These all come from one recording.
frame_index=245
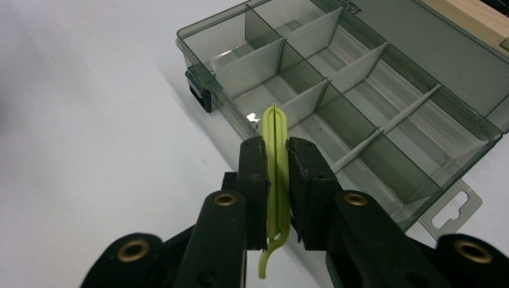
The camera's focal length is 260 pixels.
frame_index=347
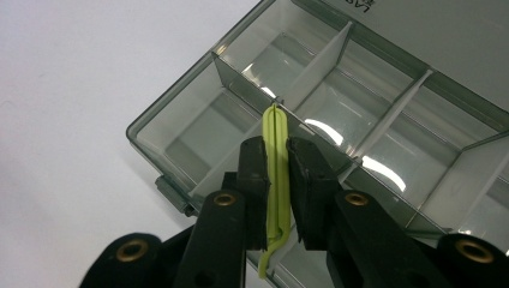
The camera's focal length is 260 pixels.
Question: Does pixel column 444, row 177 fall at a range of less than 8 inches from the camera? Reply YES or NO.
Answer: YES

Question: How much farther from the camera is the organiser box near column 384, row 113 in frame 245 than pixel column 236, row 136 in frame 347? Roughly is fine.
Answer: 2 inches

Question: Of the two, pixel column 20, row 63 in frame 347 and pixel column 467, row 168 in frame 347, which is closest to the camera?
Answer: pixel column 467, row 168 in frame 347

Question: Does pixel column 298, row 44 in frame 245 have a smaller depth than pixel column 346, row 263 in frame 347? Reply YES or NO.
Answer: NO

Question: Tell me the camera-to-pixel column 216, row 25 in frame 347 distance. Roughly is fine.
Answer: 8 inches

